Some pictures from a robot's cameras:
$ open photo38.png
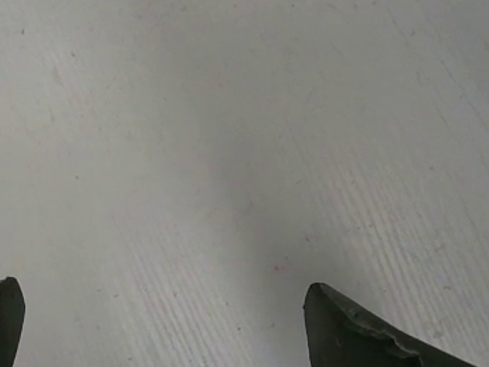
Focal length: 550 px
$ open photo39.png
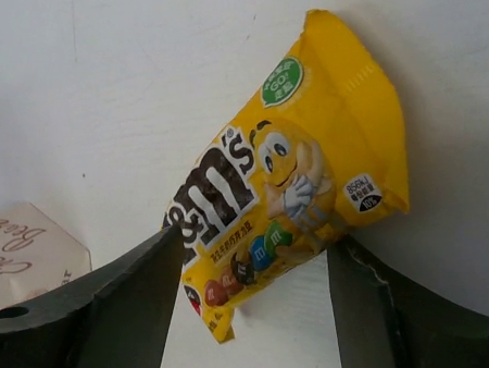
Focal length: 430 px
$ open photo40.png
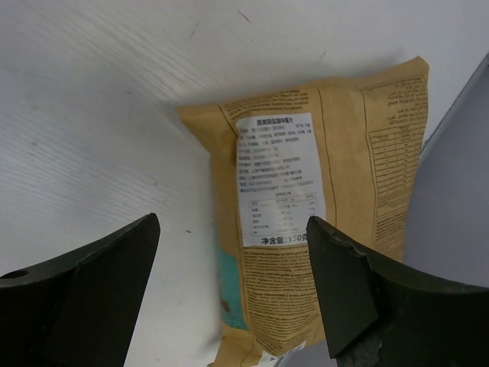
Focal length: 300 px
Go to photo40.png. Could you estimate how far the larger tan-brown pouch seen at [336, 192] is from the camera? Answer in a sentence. It's 20.8 centimeters away.
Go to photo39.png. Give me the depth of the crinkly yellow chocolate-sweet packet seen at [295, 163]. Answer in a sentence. It's about 11.6 centimeters away.
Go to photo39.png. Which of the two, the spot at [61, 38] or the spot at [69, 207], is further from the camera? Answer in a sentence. I think the spot at [69, 207].
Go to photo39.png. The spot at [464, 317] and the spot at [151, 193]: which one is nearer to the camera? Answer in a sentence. The spot at [464, 317] sits closer.
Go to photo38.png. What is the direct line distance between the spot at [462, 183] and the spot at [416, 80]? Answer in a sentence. They're about 5.5 centimeters apart.
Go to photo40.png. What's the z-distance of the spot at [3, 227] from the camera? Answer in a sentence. The camera is 19.9 centimeters from the spot at [3, 227].
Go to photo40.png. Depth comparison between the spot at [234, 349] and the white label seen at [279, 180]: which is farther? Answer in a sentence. The farther one is the spot at [234, 349].
